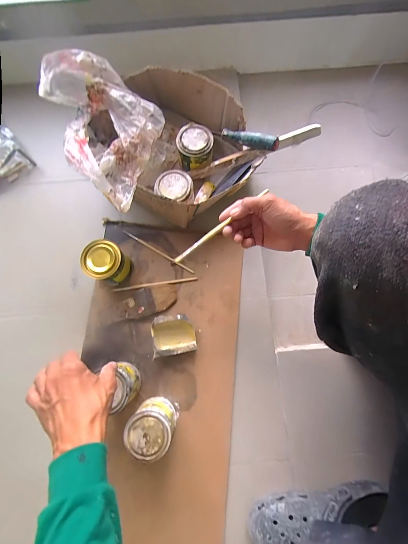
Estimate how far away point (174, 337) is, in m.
0.48
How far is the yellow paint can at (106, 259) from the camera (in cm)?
50.1
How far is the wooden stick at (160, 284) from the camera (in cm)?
52.8
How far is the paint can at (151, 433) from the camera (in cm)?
44.1
